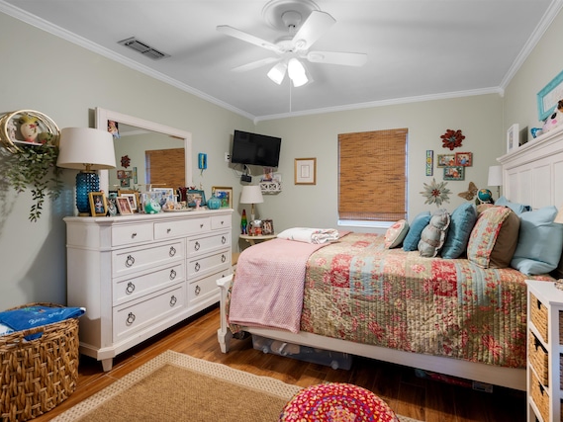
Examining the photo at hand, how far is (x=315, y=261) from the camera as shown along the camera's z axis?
1941 mm

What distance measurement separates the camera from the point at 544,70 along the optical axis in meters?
2.00

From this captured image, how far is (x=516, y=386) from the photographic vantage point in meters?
1.46

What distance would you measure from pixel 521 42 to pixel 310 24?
75.0 inches

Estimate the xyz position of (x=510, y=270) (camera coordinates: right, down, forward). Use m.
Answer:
(1.33, 0.34, 1.56)

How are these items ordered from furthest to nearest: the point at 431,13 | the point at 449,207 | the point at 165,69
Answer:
the point at 449,207 > the point at 165,69 > the point at 431,13

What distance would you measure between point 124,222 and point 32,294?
798 mm

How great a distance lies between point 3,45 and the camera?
76.0 inches

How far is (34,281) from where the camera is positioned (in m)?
2.10

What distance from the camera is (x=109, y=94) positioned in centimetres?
254

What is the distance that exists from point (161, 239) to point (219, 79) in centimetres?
183

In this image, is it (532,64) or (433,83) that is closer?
(532,64)

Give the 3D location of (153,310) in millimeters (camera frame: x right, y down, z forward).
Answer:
(-1058, 833, 2390)

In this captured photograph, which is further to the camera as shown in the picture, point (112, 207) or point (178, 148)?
point (178, 148)

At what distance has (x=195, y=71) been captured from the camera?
9.52ft

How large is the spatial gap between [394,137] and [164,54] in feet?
9.17

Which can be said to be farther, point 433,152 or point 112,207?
point 433,152

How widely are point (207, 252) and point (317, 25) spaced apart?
224cm

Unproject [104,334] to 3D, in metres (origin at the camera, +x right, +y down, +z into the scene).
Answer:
(-1.24, 0.87, 2.04)

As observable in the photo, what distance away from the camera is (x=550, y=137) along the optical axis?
162cm

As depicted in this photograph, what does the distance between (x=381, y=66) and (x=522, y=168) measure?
154 cm

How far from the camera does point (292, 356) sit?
2.16m

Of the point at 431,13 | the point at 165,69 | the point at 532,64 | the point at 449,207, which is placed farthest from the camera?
the point at 449,207
